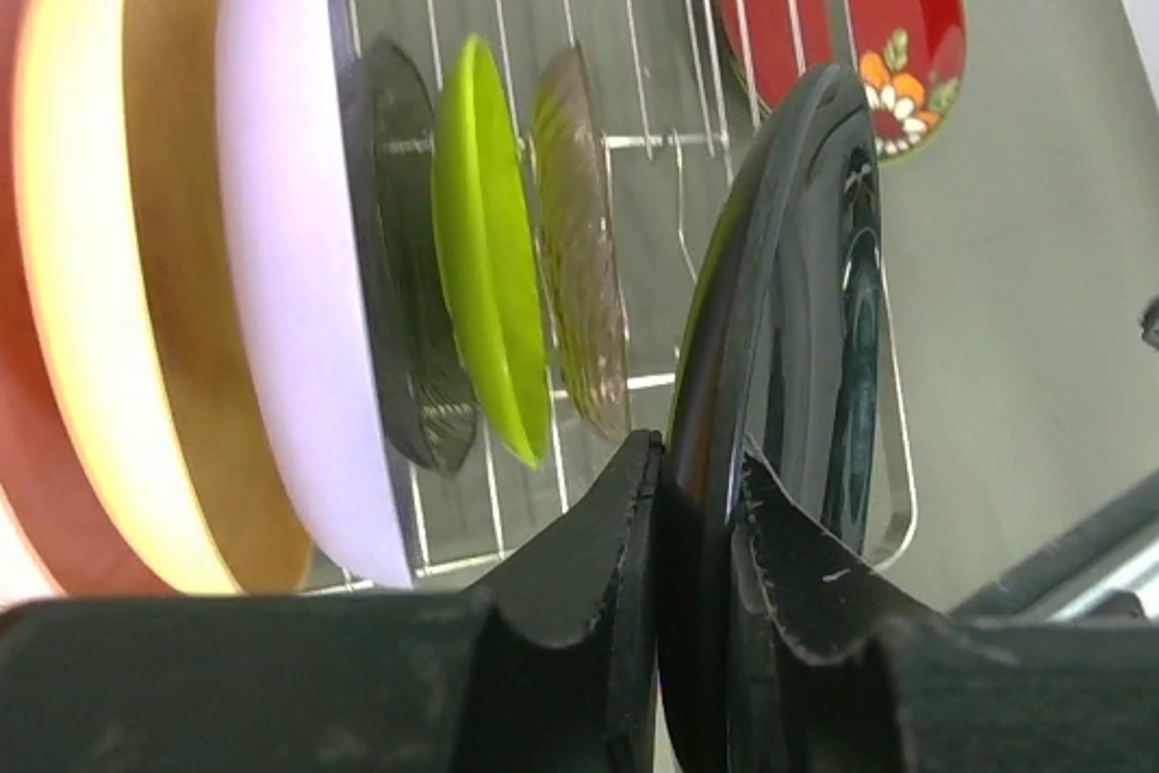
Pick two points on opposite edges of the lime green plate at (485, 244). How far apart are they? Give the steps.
Actual size ~ 12.1 cm
Edge pixels: (455, 64), (518, 455)
Apparent size = sqrt((518 - 455)**2 + (455 - 64)**2) = 396 px
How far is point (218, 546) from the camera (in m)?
0.183
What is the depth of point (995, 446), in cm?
49.0
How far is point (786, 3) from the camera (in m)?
0.430
